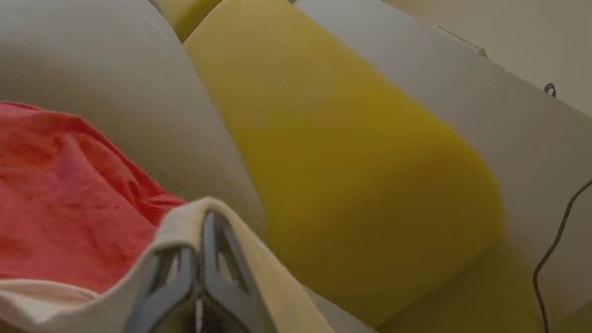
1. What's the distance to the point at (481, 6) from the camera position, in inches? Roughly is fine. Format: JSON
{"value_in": 65}
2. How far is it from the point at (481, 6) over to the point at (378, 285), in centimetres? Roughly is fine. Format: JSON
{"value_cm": 116}
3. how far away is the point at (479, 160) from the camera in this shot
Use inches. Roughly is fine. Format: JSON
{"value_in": 35}
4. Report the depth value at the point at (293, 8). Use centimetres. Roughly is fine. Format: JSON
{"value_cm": 142}
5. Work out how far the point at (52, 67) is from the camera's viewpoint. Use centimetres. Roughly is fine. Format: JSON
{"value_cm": 52}
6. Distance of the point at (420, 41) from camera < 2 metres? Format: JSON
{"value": true}
